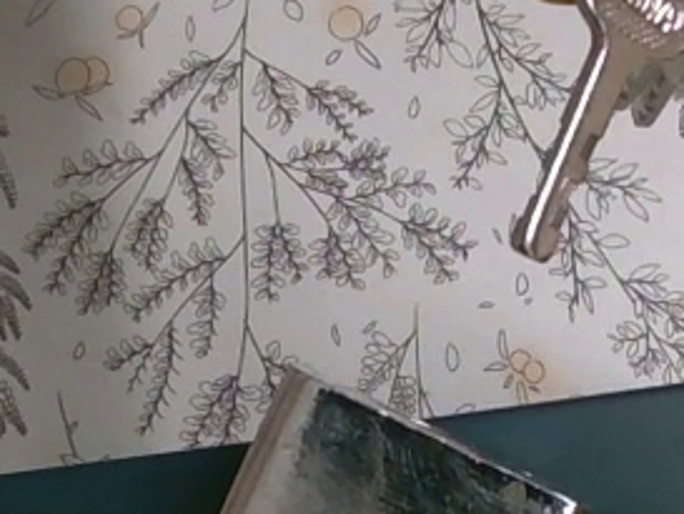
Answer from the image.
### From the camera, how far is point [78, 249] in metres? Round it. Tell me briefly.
About 0.24m.

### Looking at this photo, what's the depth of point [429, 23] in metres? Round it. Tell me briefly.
It's roughly 0.24m from the lens.

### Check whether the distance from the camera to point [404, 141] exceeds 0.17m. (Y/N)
Y.

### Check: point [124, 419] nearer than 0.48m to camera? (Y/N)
Y.

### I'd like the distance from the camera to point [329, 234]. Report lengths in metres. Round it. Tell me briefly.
I'd estimate 0.23m.

